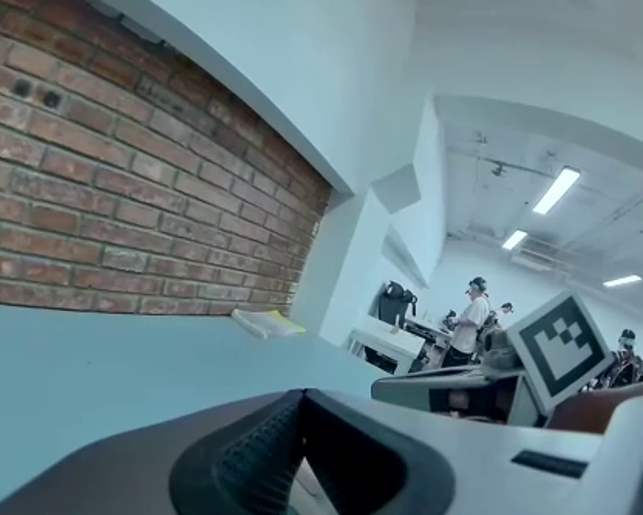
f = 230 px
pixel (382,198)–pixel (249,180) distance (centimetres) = 74
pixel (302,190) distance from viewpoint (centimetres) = 98
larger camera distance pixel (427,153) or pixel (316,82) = pixel (427,153)
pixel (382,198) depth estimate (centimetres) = 122
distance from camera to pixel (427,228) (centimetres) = 293
